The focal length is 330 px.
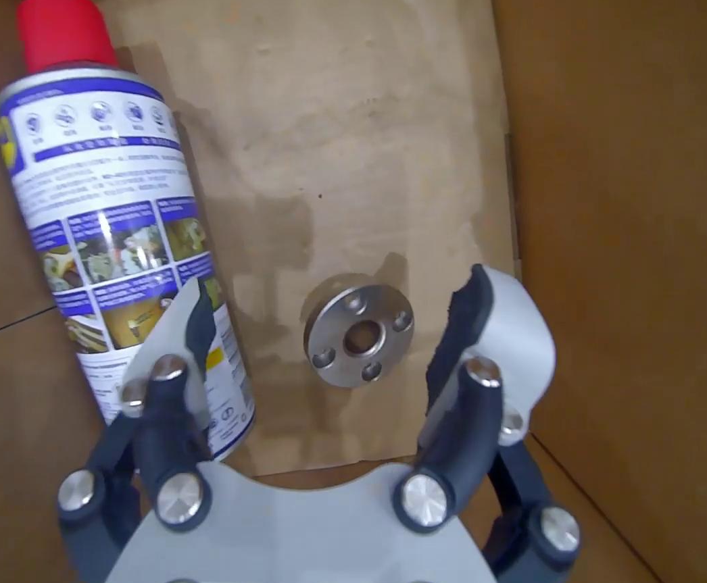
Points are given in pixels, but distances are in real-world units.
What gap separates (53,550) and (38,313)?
0.289ft

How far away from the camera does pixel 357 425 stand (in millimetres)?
200

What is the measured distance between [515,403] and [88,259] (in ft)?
0.447

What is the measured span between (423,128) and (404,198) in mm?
35

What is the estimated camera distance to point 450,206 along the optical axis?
0.171 meters

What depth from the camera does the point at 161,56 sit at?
137 mm

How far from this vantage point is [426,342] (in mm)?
190

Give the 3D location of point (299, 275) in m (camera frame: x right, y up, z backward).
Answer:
(-0.031, 0.008, -0.172)

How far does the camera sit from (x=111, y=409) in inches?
4.59

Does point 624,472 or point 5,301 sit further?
point 624,472

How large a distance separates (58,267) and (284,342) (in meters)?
0.110

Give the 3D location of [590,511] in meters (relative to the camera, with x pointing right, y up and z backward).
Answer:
(0.112, -0.104, -0.158)

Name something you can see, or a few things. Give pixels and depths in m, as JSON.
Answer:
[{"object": "metal flange", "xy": [358, 338], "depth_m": 0.163}, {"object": "spray can", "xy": [118, 249], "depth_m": 0.102}]

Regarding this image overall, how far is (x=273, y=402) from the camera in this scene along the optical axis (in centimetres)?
19.0

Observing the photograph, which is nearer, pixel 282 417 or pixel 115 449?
pixel 115 449

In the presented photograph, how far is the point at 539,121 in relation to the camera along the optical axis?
14.0cm

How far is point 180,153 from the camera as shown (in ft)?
0.411

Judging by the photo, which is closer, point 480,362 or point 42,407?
point 480,362
